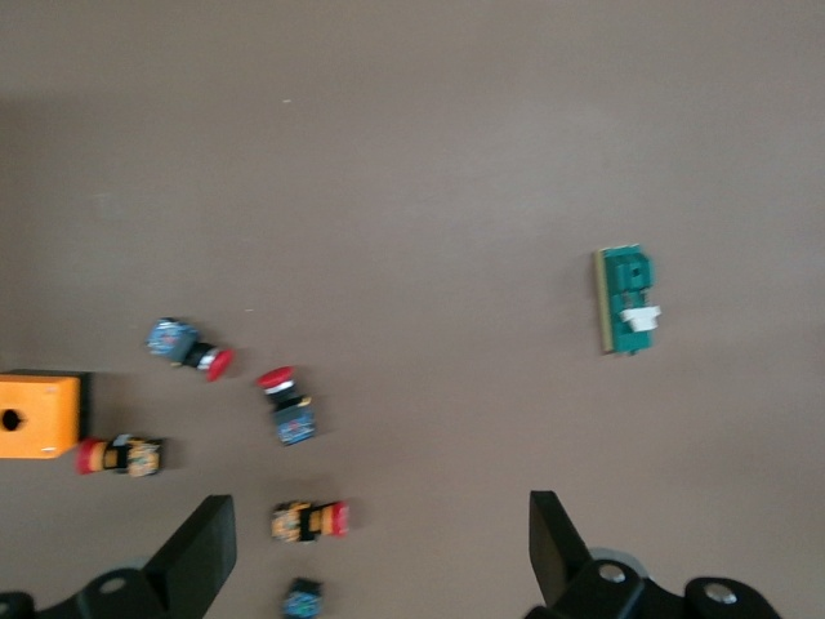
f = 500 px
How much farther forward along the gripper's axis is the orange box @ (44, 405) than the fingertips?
roughly 29.3 centimeters
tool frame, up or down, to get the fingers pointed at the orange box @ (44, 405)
down
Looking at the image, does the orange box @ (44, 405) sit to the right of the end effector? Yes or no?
no
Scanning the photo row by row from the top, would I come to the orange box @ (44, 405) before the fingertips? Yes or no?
yes
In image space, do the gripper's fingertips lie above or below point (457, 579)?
above
